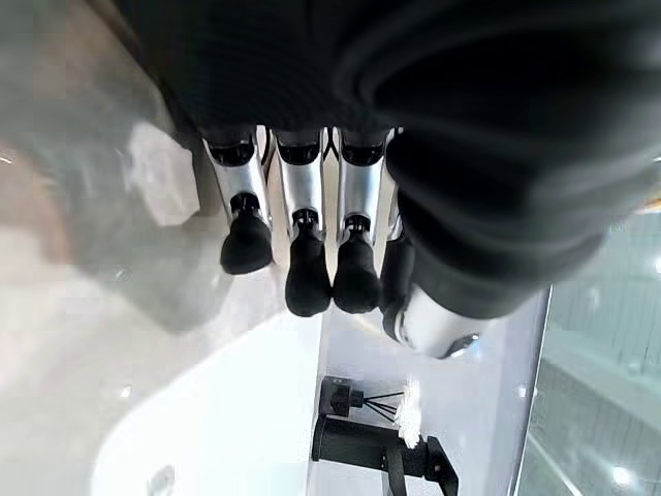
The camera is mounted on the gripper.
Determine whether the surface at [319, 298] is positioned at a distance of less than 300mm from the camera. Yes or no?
yes

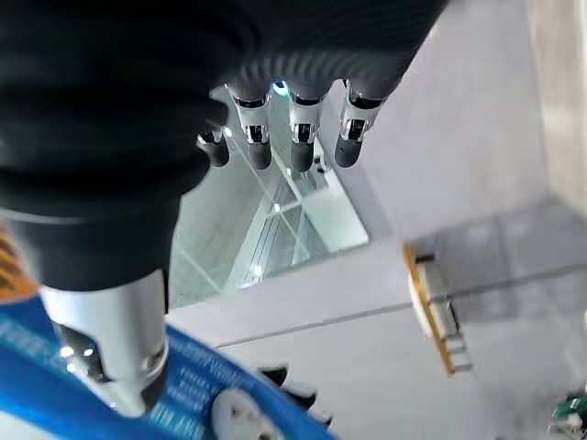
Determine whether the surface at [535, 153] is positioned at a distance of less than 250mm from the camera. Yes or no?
no

